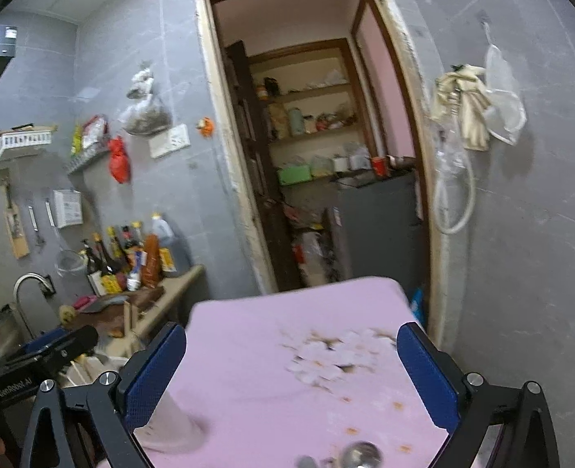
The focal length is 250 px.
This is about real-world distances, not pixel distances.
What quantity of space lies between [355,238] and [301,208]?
0.965m

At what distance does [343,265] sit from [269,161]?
0.872 m

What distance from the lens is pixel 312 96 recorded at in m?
1.985

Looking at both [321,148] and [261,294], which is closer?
[261,294]

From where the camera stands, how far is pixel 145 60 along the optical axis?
2.437 feet

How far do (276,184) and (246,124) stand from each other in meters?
0.496

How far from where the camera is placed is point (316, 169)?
6.806 ft

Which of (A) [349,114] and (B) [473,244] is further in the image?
(A) [349,114]

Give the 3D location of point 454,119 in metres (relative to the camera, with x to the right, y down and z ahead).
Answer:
(0.503, -0.357, 0.581)

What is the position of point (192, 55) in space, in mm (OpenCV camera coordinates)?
(-362, -699, 741)

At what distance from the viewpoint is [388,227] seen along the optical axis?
48.39 inches

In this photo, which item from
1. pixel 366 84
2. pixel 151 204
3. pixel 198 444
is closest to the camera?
pixel 198 444

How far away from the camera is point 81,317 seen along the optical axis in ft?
2.033

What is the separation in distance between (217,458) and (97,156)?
44.93 inches

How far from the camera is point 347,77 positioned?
1.819 m

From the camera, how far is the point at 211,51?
73.9 cm

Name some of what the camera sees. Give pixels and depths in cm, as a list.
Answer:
- metal spoon (361, 460): 17.0 cm

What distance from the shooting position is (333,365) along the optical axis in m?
0.348
